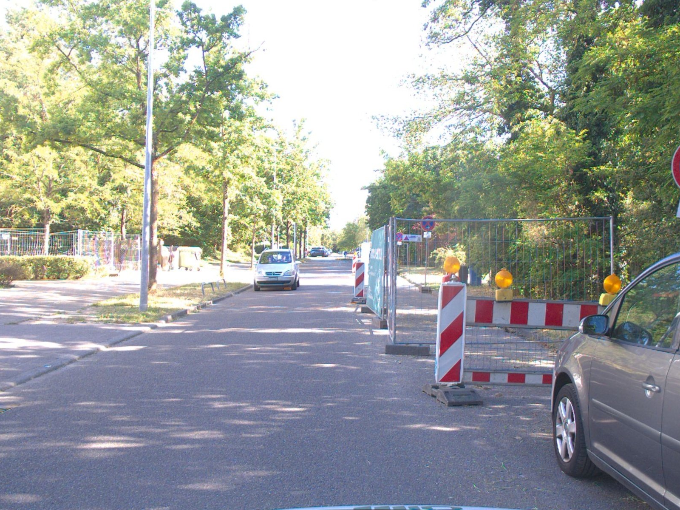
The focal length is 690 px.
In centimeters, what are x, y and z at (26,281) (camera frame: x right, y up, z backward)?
(-1169, -96, -2622)

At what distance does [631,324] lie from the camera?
4.16 meters

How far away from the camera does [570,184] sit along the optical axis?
16.1 meters

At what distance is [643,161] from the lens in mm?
11644

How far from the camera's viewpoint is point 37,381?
27.5ft

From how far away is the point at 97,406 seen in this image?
692cm

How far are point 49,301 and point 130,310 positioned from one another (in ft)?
9.96

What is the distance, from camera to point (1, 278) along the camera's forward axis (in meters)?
23.2

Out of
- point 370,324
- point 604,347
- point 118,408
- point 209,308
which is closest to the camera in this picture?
point 604,347

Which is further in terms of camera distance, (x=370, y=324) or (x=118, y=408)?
(x=370, y=324)

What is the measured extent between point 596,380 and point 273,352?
6519mm

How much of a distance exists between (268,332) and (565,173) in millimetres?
6967

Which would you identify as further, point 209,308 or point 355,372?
point 209,308

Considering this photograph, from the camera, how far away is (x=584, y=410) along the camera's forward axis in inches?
186

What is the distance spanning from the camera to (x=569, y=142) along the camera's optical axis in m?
14.4

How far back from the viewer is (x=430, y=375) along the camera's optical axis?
8.32 m

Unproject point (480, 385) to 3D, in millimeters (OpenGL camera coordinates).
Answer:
(1605, -1415, -7761)

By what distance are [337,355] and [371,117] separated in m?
16.3

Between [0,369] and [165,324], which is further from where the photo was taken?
[165,324]

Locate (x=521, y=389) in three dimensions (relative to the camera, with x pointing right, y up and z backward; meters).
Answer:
(2.06, -1.46, -7.74)

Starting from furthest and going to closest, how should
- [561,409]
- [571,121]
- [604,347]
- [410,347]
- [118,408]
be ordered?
[571,121] > [410,347] > [118,408] > [561,409] > [604,347]

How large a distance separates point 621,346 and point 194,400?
451 centimetres

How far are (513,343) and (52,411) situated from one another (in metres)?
7.74
